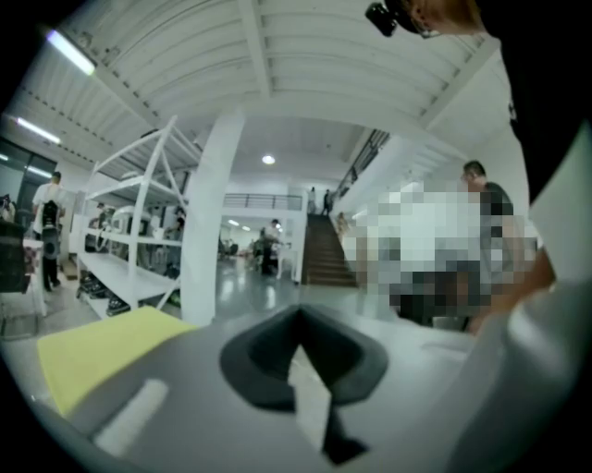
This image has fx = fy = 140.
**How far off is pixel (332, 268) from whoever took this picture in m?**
3.45 m

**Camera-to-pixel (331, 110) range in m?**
1.24 m

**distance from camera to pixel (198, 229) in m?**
1.03 m

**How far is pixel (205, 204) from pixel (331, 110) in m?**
1.66 m

